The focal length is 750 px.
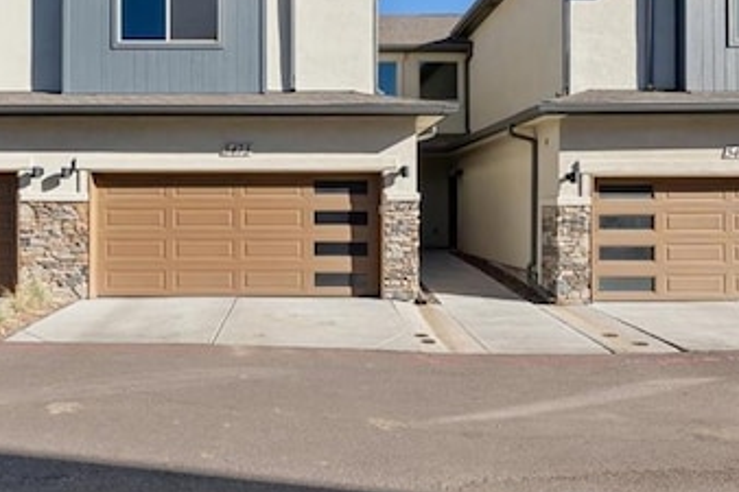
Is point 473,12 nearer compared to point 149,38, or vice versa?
point 149,38

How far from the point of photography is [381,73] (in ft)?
69.7

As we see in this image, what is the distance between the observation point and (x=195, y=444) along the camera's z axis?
217 inches

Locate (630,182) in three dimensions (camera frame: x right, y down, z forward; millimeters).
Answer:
(4363, -1085, 13060)

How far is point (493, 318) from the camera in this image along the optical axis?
11452mm

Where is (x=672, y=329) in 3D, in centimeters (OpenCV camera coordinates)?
(405, 110, 1063)

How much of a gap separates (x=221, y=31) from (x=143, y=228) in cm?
367

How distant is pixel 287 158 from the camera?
12424mm

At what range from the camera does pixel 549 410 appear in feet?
22.0

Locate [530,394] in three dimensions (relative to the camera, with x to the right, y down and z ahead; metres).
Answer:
(1.47, 1.37, 7.22)

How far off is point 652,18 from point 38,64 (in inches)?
426

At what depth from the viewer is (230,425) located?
6008 millimetres

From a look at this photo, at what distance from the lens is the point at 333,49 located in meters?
13.0

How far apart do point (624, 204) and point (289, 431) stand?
29.3ft

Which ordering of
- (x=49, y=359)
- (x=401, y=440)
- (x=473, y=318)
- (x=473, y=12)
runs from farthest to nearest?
1. (x=473, y=12)
2. (x=473, y=318)
3. (x=49, y=359)
4. (x=401, y=440)

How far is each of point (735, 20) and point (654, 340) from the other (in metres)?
6.61

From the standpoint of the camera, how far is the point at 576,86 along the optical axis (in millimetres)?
13256

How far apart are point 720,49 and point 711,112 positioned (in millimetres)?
1391

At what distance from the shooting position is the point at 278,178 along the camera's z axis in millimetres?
12637

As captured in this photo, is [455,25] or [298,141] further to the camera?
[455,25]

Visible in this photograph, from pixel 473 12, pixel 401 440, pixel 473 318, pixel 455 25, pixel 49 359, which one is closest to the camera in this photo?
pixel 401 440

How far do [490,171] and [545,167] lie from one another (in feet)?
14.3

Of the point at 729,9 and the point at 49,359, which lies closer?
the point at 49,359
